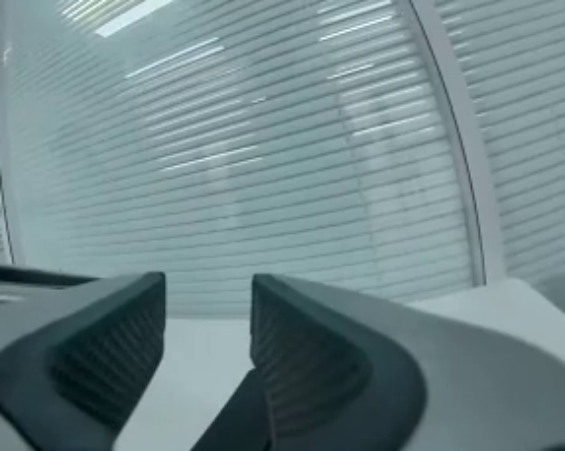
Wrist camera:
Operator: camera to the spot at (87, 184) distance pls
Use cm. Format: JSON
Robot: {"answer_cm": 55.0}
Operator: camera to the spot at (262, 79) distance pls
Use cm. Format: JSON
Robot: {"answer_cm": 44.9}
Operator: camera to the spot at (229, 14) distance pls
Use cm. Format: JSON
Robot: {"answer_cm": 42.6}
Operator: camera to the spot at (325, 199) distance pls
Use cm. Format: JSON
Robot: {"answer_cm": 48.3}
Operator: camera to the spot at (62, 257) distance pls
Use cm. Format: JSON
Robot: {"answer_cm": 60.5}
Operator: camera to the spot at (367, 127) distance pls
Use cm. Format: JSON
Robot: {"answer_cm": 44.6}
